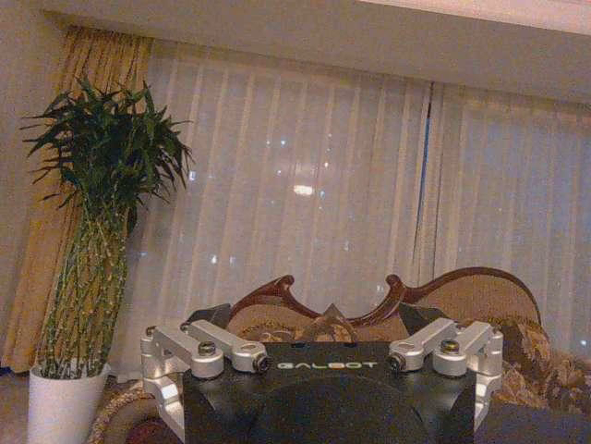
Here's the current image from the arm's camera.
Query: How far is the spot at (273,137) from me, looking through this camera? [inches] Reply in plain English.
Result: In this image, the depth of the spot at (273,137) is roughly 103.1 in.
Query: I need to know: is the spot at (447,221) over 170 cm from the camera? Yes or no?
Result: Yes
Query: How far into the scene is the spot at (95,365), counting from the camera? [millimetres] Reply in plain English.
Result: The distance from the camera to the spot at (95,365) is 1773 mm.
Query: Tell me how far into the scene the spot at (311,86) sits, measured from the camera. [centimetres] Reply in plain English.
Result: The spot at (311,86) has a depth from the camera of 265.7 cm.
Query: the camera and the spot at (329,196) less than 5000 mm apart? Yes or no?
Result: Yes
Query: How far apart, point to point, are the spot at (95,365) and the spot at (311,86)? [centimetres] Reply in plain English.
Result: The estimated distance from the spot at (311,86) to the spot at (95,365) is 221.2 cm.
